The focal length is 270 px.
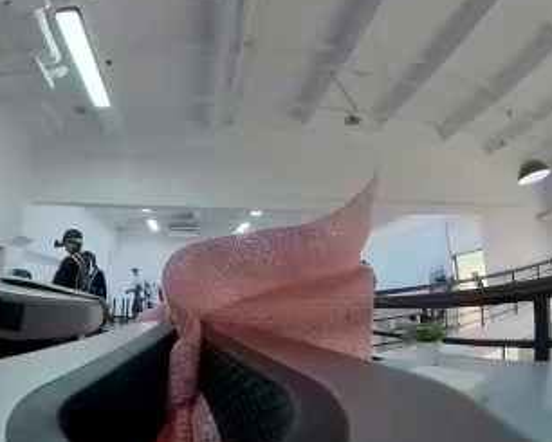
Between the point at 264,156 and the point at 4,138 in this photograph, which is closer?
the point at 4,138

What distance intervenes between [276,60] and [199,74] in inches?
38.41

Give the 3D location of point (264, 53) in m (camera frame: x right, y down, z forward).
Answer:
(-0.039, -1.962, 2.913)

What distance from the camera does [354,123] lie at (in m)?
3.245

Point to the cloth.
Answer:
(282, 275)

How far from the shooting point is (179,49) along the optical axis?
245.3 cm

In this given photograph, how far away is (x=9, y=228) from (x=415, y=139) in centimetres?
691.3

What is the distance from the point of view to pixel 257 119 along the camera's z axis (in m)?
4.007

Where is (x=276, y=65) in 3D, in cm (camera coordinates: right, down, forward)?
(10.2, -191.7, 315.5)

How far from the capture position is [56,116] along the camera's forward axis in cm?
272.1

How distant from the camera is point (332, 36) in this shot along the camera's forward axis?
113.55 inches

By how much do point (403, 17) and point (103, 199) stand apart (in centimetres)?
446.8

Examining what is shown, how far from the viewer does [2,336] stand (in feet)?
0.366

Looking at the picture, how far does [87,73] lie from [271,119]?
9.197ft

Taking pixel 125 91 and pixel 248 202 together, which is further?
pixel 248 202

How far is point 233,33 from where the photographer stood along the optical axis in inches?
89.96

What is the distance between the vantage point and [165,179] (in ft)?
11.463

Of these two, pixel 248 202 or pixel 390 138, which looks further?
pixel 390 138
